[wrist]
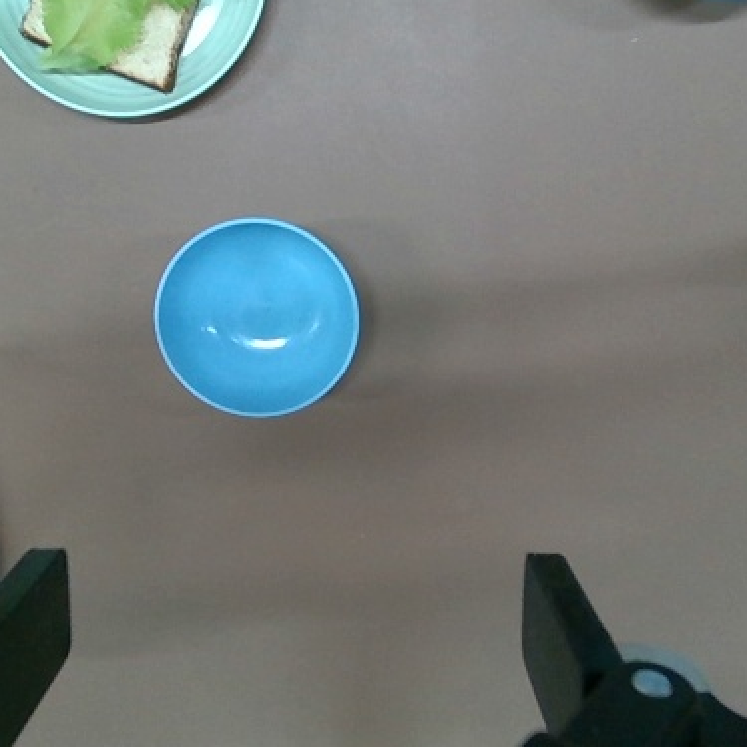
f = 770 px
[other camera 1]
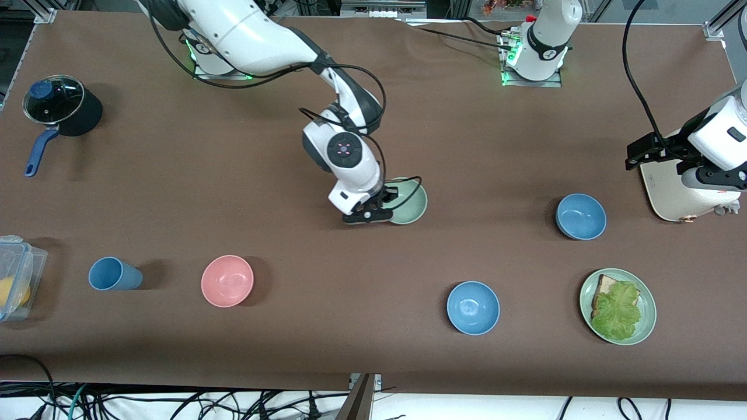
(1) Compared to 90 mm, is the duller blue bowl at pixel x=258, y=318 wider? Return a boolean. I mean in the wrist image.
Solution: true
